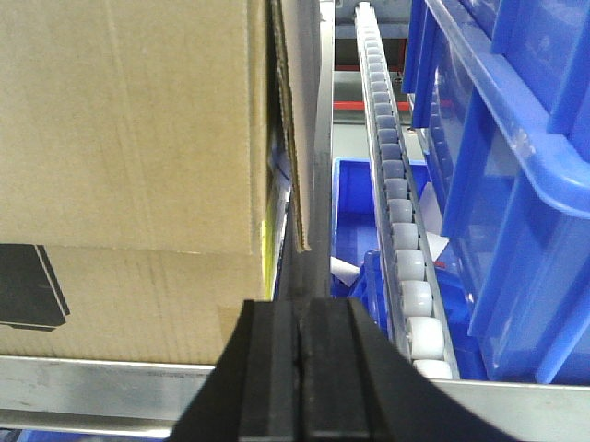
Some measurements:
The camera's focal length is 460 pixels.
Operator: Which sits further from the lens, the shelf rail @ (102, 388) or point (96, 211)?
Robot: The shelf rail @ (102, 388)
Operator: Point (254, 417) to the shelf rail @ (102, 388), how far?
Robot: 281mm
Operator: Which of these two is further from the camera: point (43, 142), point (254, 417)?
Robot: Point (43, 142)
Operator: Which one is closer to the lens, point (75, 116) or point (469, 405), in this image?
Robot: Point (75, 116)
Operator: What's the depth to point (35, 422)?
Robot: 344mm
Operator: Is point (211, 40) at less than 90mm from the camera? Reply YES or NO.
Robot: NO
Operator: Estimate the true distance between point (35, 422) and point (469, 405).
Robot: 313mm
